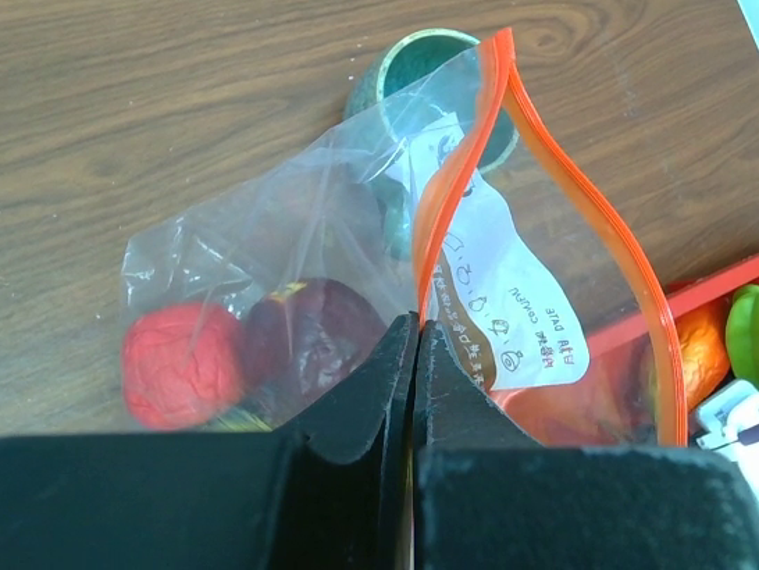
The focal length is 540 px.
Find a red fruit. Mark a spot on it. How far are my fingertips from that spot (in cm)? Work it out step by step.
Where the fingertips would meet: pixel (421, 330), depth ≈ 14.8 cm
Red fruit: pixel (181, 374), depth ≈ 27.1 cm
Ahead = object depth − fingertip depth = 27.1 − 14.8 = 12.3 cm
Right of the fingertips ≈ -12.8 cm
Down from the fingertips ≈ 4.3 cm
Total distance = √(ahead² + right² + down²) = √(12.3² + (-12.8)² + 4.3²) = 18.3 cm
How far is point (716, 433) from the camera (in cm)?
27.3
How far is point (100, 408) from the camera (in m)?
0.297
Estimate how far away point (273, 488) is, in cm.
3.3
